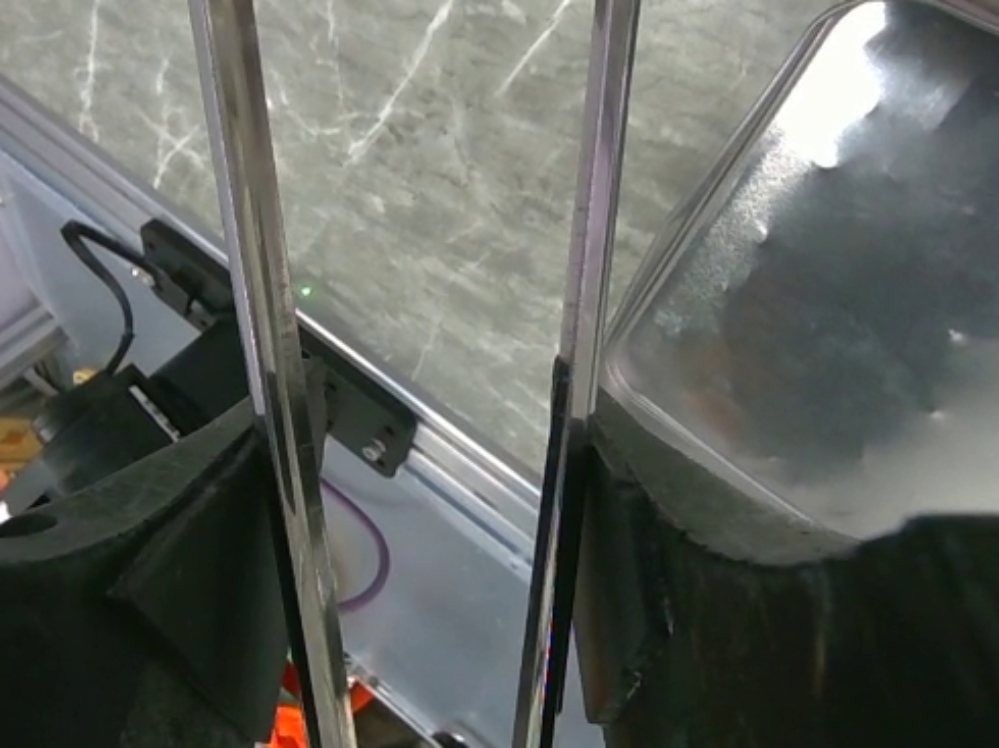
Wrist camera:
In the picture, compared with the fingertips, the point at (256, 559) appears lower.
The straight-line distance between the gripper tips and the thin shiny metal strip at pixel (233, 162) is 6.8 cm.
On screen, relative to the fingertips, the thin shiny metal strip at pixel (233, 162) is higher.
